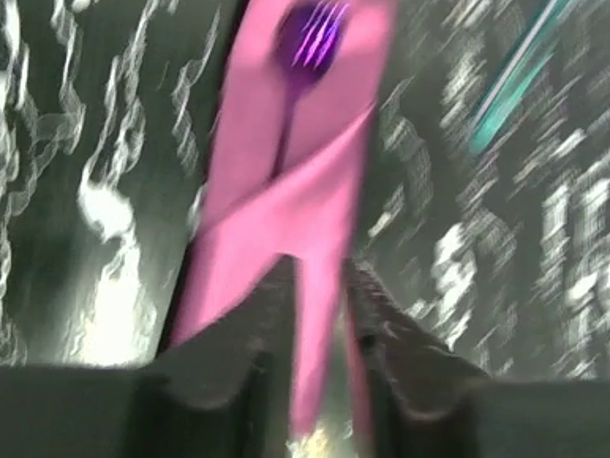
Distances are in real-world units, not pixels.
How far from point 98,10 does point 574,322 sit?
37.5 centimetres

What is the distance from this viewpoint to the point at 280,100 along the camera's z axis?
324 millimetres

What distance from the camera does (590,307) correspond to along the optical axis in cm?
45.5

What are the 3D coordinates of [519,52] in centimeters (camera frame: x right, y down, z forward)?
(15.5, -12.7, 43.2)

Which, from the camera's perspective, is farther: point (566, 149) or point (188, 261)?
point (566, 149)

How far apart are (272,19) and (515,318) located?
25.4cm

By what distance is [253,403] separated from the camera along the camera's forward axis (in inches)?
2.63

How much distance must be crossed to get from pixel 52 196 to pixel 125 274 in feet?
0.16

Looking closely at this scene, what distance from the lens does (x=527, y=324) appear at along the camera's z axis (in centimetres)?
42.2

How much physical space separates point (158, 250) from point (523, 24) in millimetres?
311

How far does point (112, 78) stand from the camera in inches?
11.64

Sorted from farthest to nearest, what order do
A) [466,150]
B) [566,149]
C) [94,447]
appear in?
[566,149] > [466,150] > [94,447]

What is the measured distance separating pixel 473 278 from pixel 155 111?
0.23m

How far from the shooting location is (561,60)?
0.45m

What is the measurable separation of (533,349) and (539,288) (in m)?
0.04

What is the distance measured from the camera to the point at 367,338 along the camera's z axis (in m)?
0.10

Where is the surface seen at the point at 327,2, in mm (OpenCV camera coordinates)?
(12, -122, 325)

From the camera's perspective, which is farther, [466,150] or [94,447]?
[466,150]

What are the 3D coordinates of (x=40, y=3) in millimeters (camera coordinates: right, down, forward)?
(-122, -104, 281)

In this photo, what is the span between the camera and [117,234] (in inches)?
11.59

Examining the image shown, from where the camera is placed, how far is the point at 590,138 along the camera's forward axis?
46.5 centimetres

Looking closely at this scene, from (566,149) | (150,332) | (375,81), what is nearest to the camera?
(150,332)
